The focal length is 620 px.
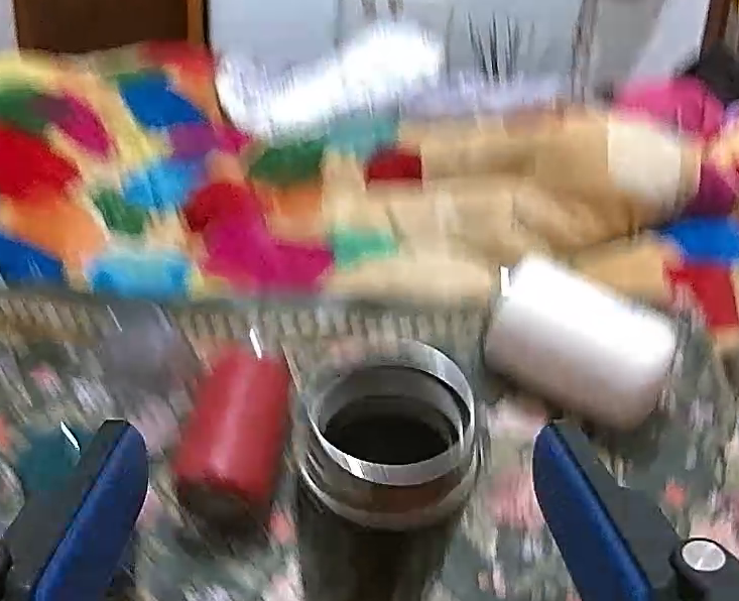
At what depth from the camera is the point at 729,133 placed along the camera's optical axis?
107.2cm

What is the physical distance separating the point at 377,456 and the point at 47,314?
1.721ft

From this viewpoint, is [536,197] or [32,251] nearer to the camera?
[32,251]

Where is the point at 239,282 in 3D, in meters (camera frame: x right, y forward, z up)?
(-0.142, 0.668, 0.019)

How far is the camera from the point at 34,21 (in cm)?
237.0

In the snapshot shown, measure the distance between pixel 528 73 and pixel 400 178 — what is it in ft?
5.537

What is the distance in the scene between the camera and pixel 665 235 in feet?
2.669

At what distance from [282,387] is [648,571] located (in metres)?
0.344

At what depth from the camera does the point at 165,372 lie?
0.388 meters

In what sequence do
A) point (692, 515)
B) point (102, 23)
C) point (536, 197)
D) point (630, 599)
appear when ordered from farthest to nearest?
point (102, 23) → point (536, 197) → point (692, 515) → point (630, 599)

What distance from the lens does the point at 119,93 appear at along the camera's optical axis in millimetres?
976

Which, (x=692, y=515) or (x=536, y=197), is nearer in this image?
(x=692, y=515)

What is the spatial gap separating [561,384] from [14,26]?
2.947 m

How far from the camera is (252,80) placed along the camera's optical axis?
1.091 m

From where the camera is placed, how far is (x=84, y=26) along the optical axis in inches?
96.18

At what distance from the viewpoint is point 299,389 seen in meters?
0.460

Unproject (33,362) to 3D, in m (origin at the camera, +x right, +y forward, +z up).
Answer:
(-0.347, 0.575, -0.068)

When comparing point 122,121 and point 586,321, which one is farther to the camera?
point 122,121

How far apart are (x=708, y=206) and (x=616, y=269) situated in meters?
0.225

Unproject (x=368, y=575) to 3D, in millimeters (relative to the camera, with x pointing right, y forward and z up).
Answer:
(0, 208, -99)

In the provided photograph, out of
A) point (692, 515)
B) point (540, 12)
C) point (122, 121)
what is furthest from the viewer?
point (540, 12)

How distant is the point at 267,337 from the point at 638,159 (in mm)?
556

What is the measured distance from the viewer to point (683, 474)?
1.349 ft
